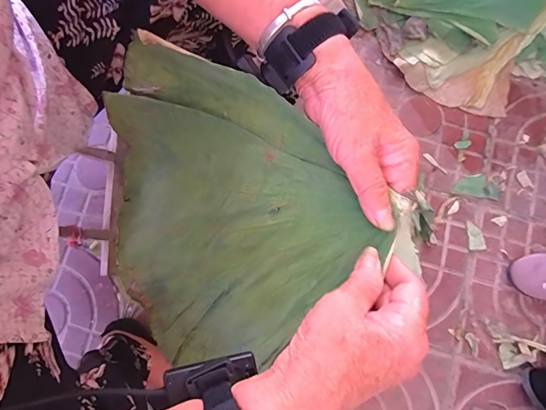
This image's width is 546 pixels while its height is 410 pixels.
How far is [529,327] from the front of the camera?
79.3 cm

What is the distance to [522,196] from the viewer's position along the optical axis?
0.847 metres

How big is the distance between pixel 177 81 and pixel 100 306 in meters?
0.517

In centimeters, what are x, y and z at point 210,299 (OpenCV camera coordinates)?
(-6.6, 9.6, 37.7)

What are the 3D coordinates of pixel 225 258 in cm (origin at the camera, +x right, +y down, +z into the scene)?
(-4.7, 5.1, 35.2)

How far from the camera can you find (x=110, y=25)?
0.367 meters

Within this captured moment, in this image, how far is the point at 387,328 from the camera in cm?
23.8

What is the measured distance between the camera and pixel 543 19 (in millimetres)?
880

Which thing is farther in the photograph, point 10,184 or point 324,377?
point 10,184

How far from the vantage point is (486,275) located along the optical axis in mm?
802

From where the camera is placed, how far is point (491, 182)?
0.845m

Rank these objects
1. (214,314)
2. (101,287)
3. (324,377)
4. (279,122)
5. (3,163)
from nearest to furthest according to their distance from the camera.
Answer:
(324,377), (3,163), (279,122), (214,314), (101,287)

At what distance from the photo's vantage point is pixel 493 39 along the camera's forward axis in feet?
2.822

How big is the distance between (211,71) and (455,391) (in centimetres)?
74.0

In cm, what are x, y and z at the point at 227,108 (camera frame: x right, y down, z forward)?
(-4.4, -8.8, 34.5)

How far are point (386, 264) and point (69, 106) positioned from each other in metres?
0.334

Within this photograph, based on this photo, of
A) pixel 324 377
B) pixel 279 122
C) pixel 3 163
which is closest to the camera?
pixel 324 377

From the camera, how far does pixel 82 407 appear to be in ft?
1.029

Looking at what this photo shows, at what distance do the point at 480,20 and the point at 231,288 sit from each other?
0.818m

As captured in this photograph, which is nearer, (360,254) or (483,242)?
(360,254)

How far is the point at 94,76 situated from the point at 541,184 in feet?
2.891

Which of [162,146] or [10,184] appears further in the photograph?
[162,146]

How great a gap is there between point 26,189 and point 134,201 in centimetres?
14.6
